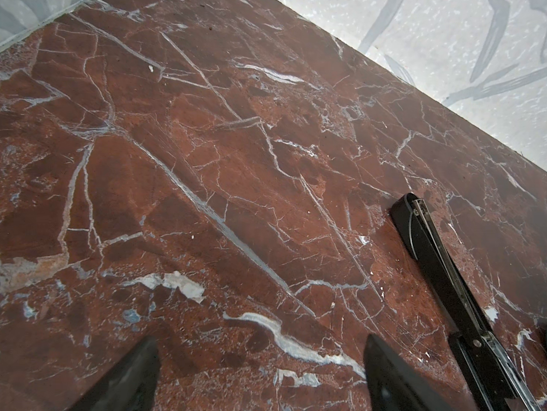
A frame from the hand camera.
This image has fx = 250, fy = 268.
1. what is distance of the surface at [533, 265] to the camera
About 0.372 m.
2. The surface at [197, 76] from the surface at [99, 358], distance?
About 0.263 m.
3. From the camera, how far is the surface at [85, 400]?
About 0.061 m.
